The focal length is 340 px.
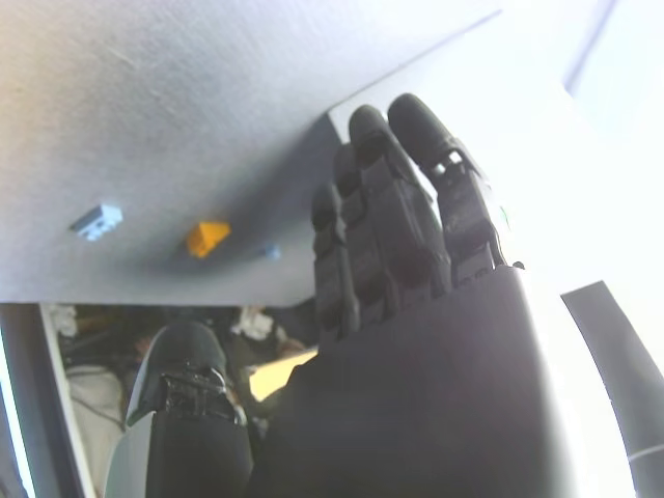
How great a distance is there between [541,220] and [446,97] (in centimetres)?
10.4

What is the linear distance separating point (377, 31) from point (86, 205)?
0.23m

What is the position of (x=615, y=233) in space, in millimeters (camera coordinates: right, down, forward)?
(150, -18, 195)

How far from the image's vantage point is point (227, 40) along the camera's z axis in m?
0.17

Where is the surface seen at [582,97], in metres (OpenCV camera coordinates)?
(0.257, -0.190, 0.381)

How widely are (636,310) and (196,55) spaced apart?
2.005 feet

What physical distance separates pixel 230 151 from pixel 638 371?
62.3 centimetres

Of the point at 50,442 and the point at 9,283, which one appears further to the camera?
the point at 50,442

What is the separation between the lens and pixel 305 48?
19.8 centimetres

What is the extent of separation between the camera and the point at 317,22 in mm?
186

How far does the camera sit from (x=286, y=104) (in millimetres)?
233

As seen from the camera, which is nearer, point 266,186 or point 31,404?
point 266,186

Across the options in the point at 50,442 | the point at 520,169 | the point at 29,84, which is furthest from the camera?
the point at 50,442

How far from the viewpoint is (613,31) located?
0.30 meters

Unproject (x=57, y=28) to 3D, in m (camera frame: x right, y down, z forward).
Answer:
(-0.125, -0.099, 0.138)

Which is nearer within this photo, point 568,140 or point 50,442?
point 568,140

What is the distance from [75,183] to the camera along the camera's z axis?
22.0 cm

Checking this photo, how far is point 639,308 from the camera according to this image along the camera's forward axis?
1.591 feet

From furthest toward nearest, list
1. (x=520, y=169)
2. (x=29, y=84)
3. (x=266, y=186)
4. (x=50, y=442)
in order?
(x=50, y=442)
(x=266, y=186)
(x=520, y=169)
(x=29, y=84)

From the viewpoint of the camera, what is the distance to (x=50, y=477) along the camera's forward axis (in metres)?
0.46

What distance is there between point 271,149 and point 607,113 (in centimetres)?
35.9

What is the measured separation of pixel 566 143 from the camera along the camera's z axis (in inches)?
8.24

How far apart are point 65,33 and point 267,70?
9.5cm
